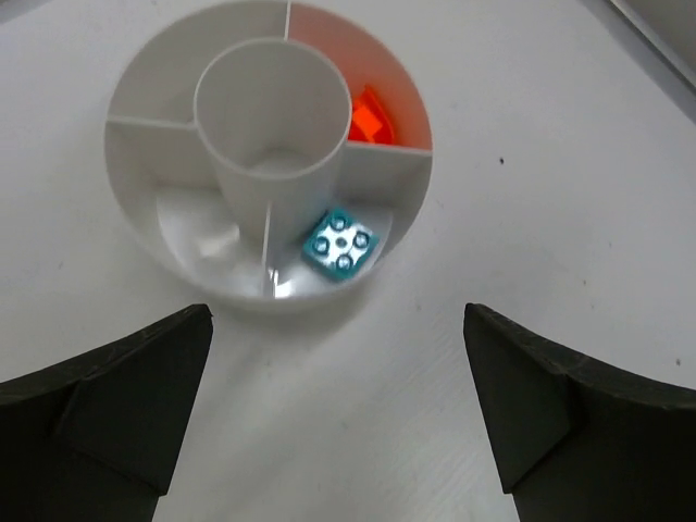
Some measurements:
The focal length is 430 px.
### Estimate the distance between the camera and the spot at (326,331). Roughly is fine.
0.27 metres

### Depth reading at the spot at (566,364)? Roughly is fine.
0.09 metres

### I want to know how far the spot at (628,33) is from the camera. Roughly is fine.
0.38 metres

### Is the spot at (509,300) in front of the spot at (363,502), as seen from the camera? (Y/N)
N

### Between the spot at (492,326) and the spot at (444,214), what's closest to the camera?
The spot at (492,326)

